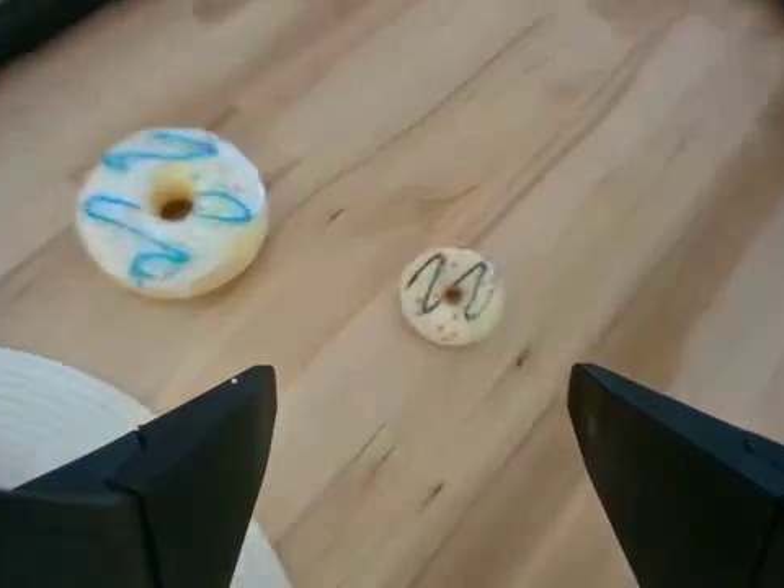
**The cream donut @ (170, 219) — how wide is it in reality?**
0.081 metres

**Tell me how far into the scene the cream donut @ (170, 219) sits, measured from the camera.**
0.241 metres

